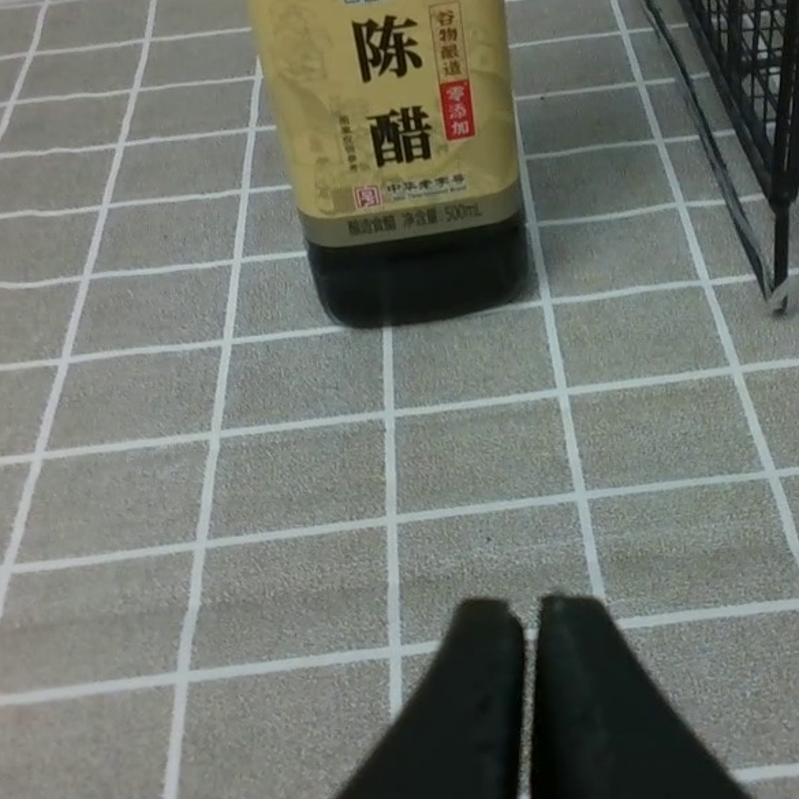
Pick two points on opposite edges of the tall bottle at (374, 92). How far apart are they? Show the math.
Real span ≈ 6.3 cm
Endpoints: (270, 102), (510, 80)
Span in the image = sqrt((510 - 270)^2 + (102 - 80)^2) = 241 px
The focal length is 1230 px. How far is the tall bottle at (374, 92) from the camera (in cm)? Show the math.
Depth = focal length * real span / span in the image = 1230 * 6.3 / 241 = 32.2 cm
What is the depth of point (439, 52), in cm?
31.5
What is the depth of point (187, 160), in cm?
44.2
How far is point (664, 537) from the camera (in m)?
0.299
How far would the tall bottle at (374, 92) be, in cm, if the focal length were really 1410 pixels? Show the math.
Depth = focal length * real span / span in the image = 1410 * 6.3 / 241 = 36.9 cm
